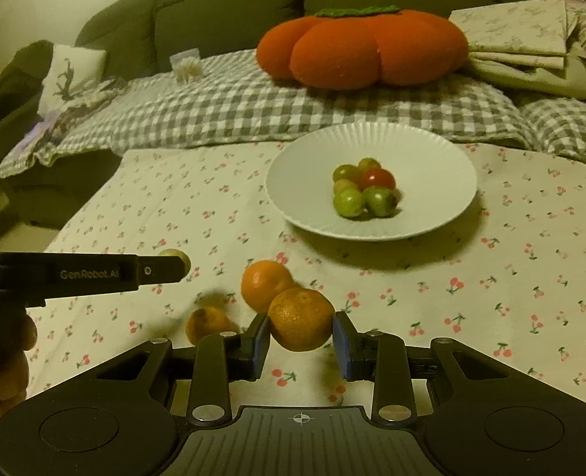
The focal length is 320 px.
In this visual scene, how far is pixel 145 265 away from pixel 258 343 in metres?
0.138

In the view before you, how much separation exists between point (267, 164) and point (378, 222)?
191 mm

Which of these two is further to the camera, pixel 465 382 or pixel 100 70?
pixel 100 70

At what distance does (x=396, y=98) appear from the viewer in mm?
410

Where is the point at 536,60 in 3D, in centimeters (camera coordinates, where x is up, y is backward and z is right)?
(31.3, -36.5, 41.9)

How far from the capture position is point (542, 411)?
0.146 feet

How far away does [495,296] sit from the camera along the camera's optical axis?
0.700 feet

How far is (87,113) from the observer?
780mm

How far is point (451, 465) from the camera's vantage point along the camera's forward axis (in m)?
0.038

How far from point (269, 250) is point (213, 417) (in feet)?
0.788

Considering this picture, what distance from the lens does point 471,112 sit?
0.370 meters

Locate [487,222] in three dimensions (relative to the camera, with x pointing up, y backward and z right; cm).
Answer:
(1.7, -27.4, 19.3)

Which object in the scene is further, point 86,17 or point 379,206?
point 86,17

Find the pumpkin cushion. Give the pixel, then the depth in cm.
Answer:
[361, 49], 36.4 cm

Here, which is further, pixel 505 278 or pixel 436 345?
pixel 505 278

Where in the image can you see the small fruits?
(363, 187)

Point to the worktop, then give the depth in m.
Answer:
[515, 290], 0.212 m

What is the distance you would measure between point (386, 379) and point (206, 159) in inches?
17.85

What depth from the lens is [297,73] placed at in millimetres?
408

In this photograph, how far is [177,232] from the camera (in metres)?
0.350
